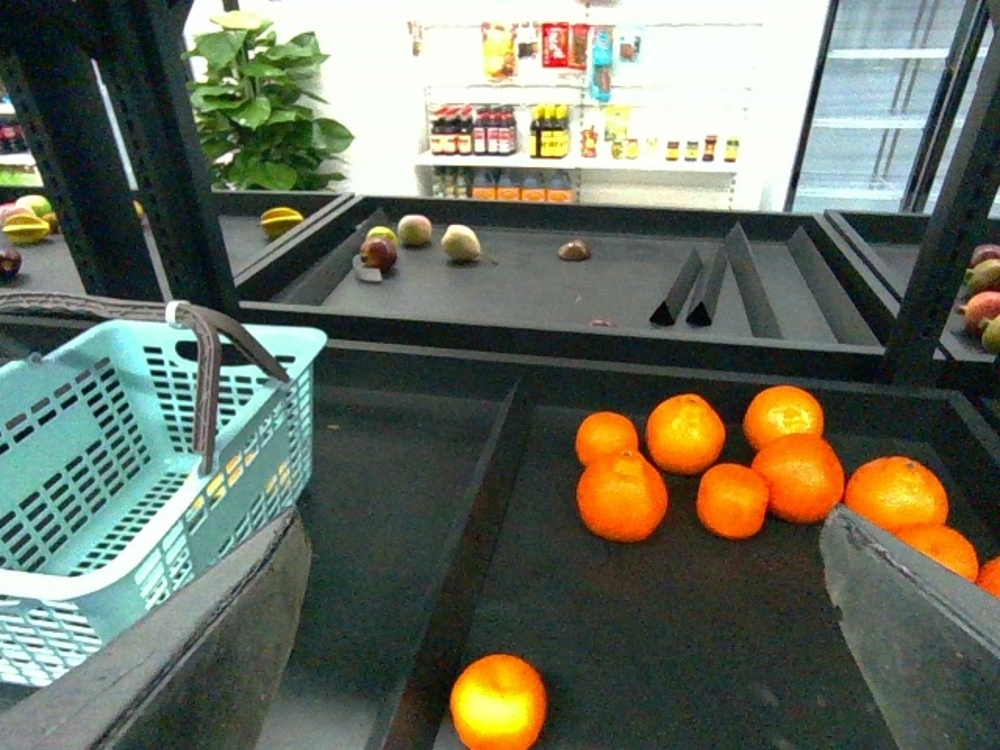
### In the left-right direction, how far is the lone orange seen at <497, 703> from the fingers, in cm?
1.1 cm left.

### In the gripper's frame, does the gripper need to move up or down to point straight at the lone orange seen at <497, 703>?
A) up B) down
B

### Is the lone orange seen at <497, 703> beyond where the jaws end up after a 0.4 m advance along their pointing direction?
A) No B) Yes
A

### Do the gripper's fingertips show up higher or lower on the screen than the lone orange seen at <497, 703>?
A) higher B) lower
A

